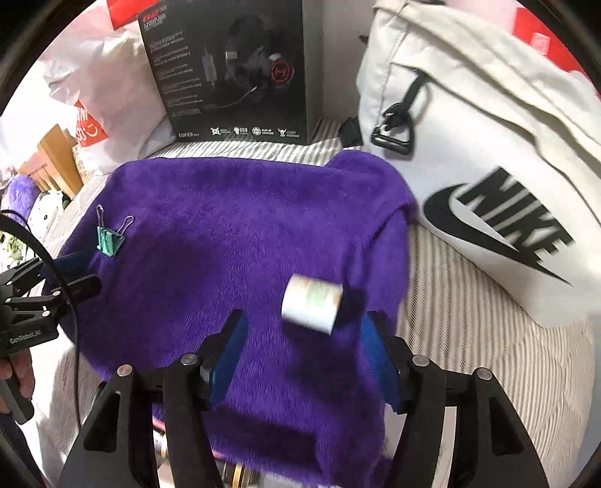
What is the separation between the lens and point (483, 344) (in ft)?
0.44

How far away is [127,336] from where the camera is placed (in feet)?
0.47

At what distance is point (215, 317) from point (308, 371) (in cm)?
7.4

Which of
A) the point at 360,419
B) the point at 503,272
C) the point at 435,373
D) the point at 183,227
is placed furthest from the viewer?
the point at 183,227

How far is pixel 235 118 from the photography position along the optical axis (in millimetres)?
245

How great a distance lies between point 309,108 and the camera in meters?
0.23

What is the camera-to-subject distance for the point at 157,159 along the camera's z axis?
0.21 metres

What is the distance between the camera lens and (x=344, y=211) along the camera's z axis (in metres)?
0.18

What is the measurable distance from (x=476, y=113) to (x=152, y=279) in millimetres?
277

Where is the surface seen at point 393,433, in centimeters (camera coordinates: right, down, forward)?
(5.6, 11.3, 10.8)

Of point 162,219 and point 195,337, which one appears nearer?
point 195,337

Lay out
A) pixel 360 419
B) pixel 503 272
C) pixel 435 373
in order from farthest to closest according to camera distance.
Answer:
pixel 503 272 → pixel 360 419 → pixel 435 373

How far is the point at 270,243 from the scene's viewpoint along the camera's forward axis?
182 millimetres

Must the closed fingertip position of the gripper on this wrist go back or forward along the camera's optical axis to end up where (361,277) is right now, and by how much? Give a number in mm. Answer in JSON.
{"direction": "forward", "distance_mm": 29}

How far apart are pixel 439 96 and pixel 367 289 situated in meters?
0.14

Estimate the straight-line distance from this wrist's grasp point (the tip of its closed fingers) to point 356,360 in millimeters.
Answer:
43

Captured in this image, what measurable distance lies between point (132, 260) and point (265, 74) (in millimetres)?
234

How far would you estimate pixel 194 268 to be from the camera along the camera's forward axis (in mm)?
174

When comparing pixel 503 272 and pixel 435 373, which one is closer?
pixel 435 373

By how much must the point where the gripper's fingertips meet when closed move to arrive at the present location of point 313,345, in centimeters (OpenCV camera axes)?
(0.4, 2.1, 1.1)

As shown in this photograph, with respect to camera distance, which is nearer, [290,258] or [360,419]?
[360,419]

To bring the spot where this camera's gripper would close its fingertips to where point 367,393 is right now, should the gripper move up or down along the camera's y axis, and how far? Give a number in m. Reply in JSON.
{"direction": "down", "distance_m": 0.047}

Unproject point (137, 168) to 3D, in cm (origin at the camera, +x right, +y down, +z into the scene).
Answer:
(-20.6, -10.7, 21.5)

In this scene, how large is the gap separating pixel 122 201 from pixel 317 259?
25.1 cm

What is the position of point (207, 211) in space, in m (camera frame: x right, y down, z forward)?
(-0.093, -0.042, 0.204)

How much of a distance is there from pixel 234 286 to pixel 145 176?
0.19 m

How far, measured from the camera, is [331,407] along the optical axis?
0.390 ft
